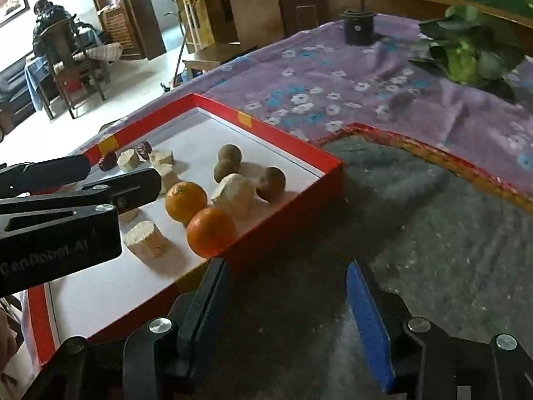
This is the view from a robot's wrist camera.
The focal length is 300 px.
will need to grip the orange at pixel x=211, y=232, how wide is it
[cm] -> 3 centimeters.
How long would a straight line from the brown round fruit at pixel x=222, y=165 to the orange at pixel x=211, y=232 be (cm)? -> 9 centimeters.
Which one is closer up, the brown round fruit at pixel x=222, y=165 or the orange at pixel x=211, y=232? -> The orange.
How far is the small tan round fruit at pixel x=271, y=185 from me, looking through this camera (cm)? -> 23 centimeters.
